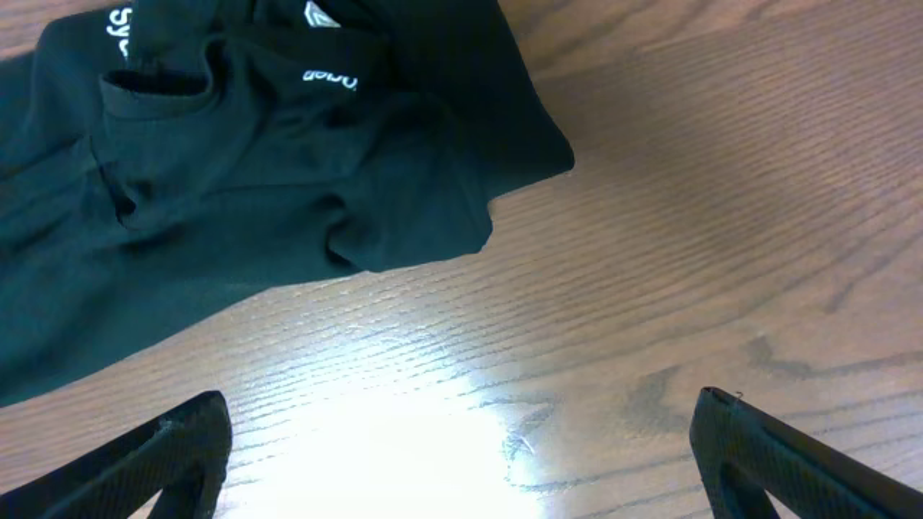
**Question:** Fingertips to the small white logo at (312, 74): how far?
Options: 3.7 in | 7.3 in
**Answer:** 7.3 in

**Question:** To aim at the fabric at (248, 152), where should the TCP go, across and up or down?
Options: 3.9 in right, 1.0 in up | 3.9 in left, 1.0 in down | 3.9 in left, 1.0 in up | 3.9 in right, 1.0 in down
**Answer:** 3.9 in left, 1.0 in up

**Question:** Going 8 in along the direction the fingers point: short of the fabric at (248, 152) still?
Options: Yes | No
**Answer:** No

